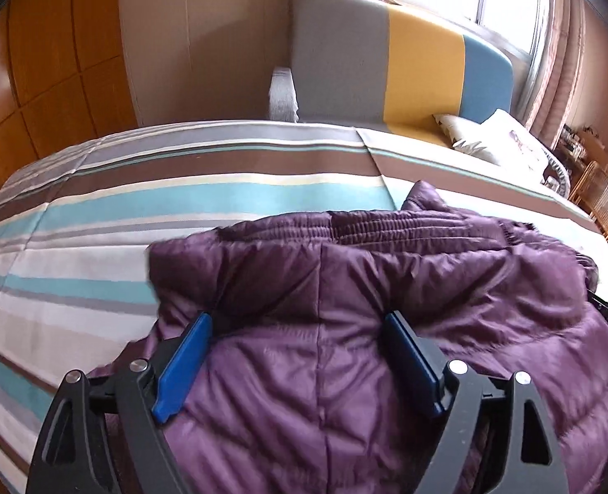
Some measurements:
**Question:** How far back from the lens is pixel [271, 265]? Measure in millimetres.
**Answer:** 107 millimetres

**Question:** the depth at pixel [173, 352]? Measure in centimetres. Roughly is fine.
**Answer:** 8 centimetres

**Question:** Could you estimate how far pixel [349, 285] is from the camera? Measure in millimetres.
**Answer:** 109 millimetres

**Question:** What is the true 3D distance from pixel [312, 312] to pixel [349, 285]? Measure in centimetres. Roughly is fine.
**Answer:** 2 centimetres

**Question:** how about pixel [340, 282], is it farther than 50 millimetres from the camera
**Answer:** yep

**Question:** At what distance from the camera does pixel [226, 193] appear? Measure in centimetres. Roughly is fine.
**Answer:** 22 centimetres

